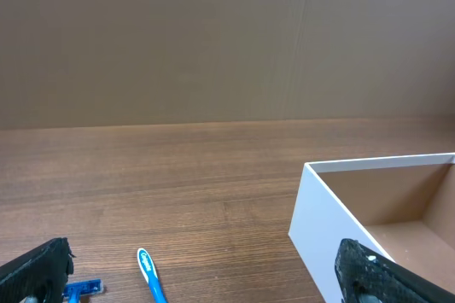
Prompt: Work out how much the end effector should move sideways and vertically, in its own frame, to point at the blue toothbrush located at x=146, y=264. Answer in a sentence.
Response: Shift 0.059 m left and 0.153 m down.

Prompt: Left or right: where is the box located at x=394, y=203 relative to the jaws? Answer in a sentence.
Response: Pretty sure it's right.

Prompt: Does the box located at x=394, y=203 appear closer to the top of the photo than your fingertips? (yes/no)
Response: Yes.

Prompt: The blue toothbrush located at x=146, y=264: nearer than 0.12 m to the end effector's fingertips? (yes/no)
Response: no

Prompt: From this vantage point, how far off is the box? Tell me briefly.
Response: 0.333 m.

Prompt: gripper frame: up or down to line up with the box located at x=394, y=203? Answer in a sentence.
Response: Move down.

